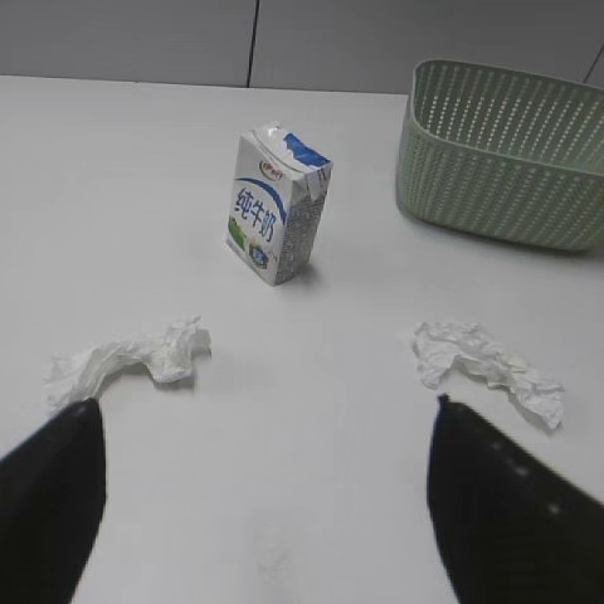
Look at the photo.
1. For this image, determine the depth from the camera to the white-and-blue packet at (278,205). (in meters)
~0.427 m
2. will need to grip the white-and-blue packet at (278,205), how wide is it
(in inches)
~2.7 in
